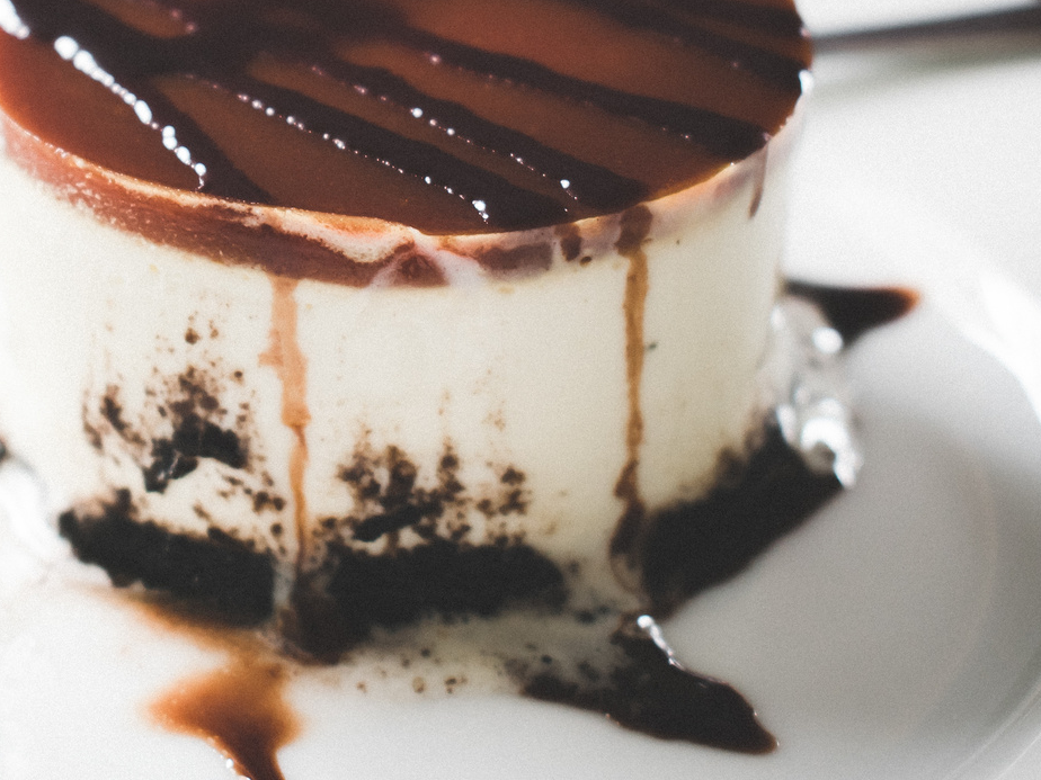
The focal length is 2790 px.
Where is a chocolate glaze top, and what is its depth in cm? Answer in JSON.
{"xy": [392, 42], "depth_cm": 25.9}
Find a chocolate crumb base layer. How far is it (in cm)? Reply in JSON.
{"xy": [448, 564], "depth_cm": 25.0}
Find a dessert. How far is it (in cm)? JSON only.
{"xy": [390, 235], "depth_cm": 23.5}
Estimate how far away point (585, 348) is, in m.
0.24
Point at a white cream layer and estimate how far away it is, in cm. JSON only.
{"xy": [380, 371], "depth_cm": 24.2}
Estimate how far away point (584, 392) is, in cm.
24.7
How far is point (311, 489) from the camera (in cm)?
24.9
